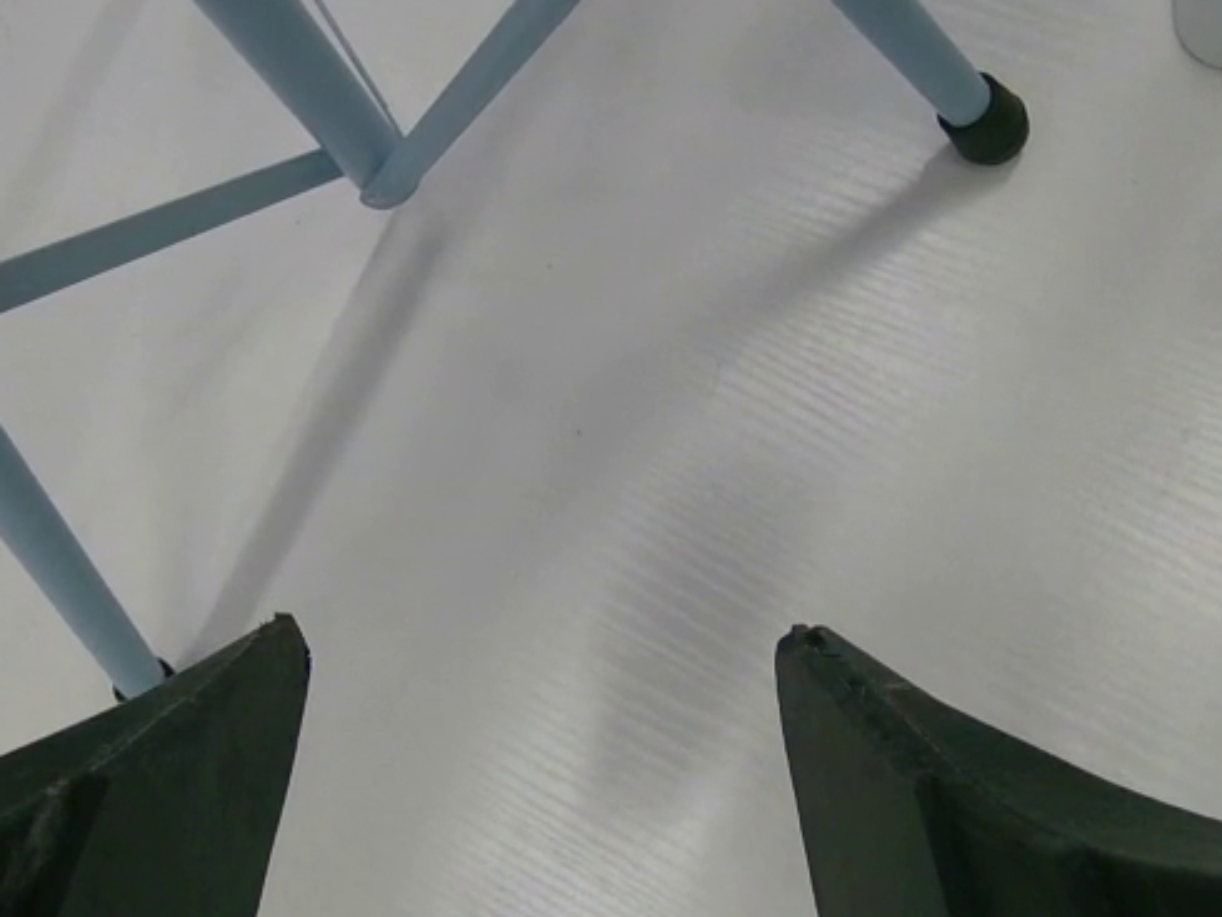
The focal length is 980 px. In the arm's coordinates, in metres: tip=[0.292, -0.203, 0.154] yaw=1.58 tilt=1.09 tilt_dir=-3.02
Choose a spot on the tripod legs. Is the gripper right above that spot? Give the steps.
Tripod legs: pixel (258, 21)
Spot straight below the gripper: (668, 690)
Offset right in the picture ≈ -0.071 m
Offset up in the picture ≈ 0.141 m
Picture right, in the arm's axes = (cos(yaw), sin(yaw)) = (cos(1.58), sin(1.58)) = (-0.009, 1.000)
Picture up, in the arm's axes = (-sin(yaw), cos(yaw)) = (-1.000, -0.009)
Move = offset right × picture right + offset up × picture up = -0.071 × (-0.009, 1.000) + 0.141 × (-1.000, -0.009) = (-0.140, -0.072) m
Goal = tip + move = (0.292, -0.203) + (-0.140, -0.072) = (0.152, -0.275) m
Distance to move = √((-0.140)² + (-0.072)²) = 0.157 m
Lined up (within 0.02 m)? 0.157 ≥ 0.02, so no
